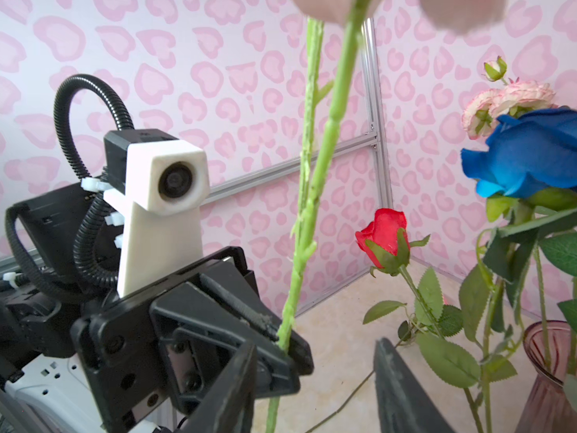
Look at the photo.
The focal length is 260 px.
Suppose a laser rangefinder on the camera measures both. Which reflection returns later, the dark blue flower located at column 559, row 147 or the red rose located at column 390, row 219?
the red rose

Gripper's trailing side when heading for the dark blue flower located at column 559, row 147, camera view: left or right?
left

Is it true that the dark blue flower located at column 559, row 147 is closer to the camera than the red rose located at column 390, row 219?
yes

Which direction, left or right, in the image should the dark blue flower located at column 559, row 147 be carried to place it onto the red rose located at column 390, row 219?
left

